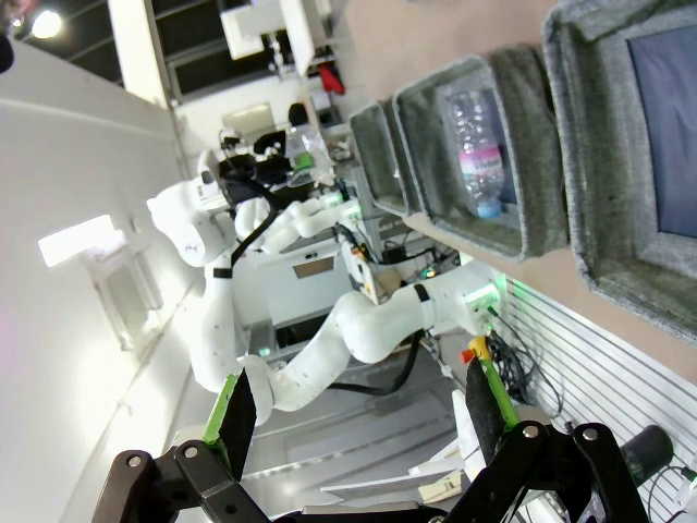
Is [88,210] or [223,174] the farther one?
[88,210]

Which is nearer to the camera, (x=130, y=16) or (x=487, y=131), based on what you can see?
(x=487, y=131)

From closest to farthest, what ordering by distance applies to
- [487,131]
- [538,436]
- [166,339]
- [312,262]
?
1. [538,436]
2. [487,131]
3. [166,339]
4. [312,262]

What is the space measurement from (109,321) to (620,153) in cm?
293.8

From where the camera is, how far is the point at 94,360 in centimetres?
210.2

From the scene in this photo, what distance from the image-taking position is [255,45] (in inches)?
198.31

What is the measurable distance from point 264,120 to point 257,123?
0.112 meters

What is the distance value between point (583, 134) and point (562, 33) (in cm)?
8.1

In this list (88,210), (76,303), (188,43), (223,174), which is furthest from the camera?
(188,43)

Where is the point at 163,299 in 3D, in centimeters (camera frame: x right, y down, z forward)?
(-175.7, 26.4, 356.4)

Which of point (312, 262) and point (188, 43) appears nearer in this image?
point (312, 262)

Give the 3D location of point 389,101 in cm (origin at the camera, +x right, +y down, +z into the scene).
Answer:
(7.5, -29.4, 64.3)

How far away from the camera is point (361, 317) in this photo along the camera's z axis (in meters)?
0.866

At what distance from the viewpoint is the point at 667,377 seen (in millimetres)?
423

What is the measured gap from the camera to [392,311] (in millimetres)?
900

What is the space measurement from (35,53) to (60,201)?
125.2 cm

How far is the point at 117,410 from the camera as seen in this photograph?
211.5 cm

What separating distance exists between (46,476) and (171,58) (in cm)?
607.4

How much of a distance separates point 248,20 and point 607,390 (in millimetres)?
5908

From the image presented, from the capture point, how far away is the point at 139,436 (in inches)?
88.44

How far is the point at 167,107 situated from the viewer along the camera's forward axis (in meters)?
5.475

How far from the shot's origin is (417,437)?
3.767 meters

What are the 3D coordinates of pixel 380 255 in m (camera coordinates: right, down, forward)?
(0.215, -0.100, 2.447)
